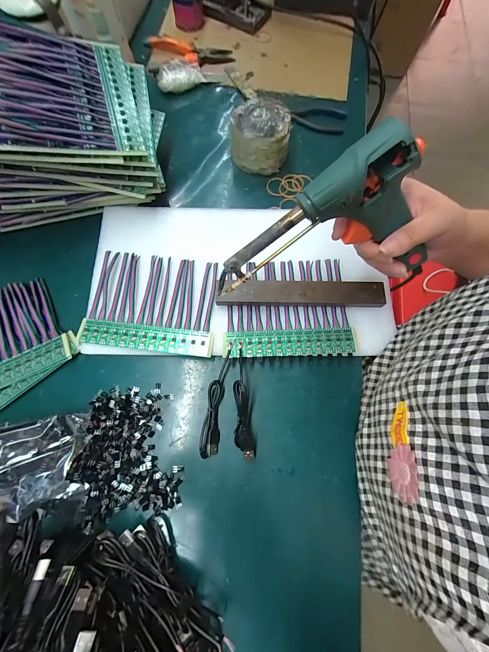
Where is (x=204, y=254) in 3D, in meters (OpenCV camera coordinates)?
(-0.066, -0.119, 0.453)

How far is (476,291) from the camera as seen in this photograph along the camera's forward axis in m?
0.24

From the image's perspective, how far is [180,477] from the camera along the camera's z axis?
0.30m

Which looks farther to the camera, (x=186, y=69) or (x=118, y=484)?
(x=186, y=69)

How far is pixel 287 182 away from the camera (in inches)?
16.61

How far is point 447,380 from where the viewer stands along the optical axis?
19.1cm

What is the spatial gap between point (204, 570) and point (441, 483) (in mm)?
248

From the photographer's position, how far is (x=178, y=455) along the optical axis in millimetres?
310

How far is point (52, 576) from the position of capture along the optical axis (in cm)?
21.8

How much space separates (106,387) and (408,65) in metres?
2.81

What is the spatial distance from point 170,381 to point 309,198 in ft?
0.82

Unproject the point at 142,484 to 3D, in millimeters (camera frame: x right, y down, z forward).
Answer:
(-111, 173, 297)

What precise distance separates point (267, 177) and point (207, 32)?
33.3 cm

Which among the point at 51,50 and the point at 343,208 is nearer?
the point at 343,208

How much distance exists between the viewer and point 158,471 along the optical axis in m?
0.30

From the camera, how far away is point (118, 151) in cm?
30.1

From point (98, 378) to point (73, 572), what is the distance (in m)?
0.18

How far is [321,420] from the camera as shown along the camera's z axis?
32.0 centimetres

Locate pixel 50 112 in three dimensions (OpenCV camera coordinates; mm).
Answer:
(-201, -222, 283)

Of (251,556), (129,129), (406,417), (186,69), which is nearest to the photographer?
(406,417)

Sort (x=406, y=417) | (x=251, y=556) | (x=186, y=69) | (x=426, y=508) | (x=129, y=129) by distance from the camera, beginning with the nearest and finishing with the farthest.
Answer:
(x=426, y=508), (x=406, y=417), (x=251, y=556), (x=129, y=129), (x=186, y=69)

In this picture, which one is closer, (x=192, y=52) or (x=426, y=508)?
(x=426, y=508)

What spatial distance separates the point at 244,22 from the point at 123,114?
0.38 m
